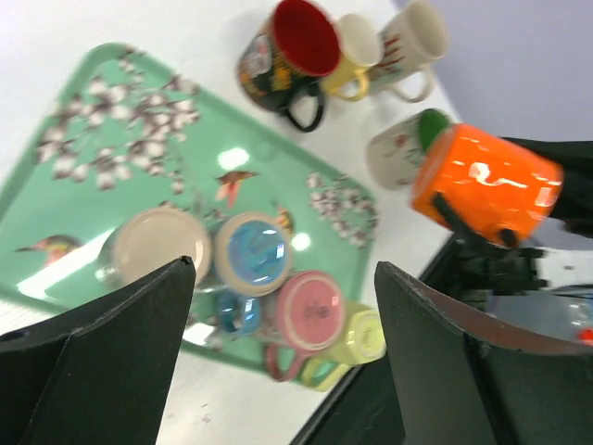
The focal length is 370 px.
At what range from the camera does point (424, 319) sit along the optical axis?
3.61 inches

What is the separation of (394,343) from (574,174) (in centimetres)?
25.3

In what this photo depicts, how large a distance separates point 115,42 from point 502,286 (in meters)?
0.671

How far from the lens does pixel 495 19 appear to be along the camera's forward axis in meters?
0.667

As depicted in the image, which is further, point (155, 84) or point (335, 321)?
point (155, 84)

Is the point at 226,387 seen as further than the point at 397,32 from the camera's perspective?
No

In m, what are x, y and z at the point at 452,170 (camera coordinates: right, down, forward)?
(0.121, -0.043, 0.278)

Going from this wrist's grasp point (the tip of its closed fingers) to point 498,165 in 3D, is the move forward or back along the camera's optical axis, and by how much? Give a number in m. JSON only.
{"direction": "forward", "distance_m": 0.126}

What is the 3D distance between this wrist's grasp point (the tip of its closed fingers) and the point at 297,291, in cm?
22.6

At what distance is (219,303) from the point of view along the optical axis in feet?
1.403

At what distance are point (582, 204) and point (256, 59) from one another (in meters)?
0.379

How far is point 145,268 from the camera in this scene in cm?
27.8

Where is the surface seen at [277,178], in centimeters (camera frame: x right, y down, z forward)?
(-2.4, -6.8, 51.5)

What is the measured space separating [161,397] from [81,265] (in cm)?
31.5

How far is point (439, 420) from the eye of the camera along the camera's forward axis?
0.271 ft

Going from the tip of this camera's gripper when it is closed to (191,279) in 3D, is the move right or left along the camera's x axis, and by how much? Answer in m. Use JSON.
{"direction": "left", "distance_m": 0.038}

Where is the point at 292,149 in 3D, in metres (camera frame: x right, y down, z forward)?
(-0.003, -0.111, 0.528)

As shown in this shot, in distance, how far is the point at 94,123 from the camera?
40.4cm

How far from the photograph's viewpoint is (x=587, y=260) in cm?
50.9

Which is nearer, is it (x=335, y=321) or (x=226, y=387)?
(x=335, y=321)

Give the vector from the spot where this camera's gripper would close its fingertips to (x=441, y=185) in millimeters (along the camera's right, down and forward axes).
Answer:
(119, -49, 133)

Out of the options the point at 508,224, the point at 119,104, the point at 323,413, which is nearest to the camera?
the point at 508,224

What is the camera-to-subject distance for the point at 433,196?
0.947ft

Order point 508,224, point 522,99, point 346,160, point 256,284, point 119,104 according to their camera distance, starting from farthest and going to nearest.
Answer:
point 522,99
point 346,160
point 119,104
point 256,284
point 508,224

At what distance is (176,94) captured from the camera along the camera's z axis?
45.8 centimetres

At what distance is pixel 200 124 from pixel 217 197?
0.316 feet

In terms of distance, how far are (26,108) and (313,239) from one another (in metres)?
0.372
